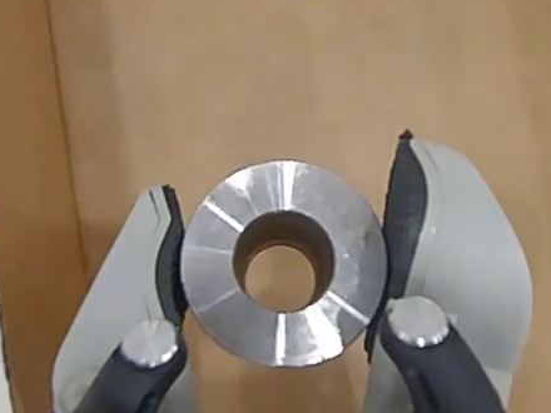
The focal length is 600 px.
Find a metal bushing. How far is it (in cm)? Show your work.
Position in the image: (283, 202)
Edges: (283, 160), (283, 367)
Apparent size = 367 - 160 = 207 px
Physical size: about 3.8 cm
Depth = focal length * physical size / apparent size = 600 * 3.8 / 207 = 11.0 cm
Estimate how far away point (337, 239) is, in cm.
11.1
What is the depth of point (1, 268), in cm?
13.3
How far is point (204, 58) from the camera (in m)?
0.20
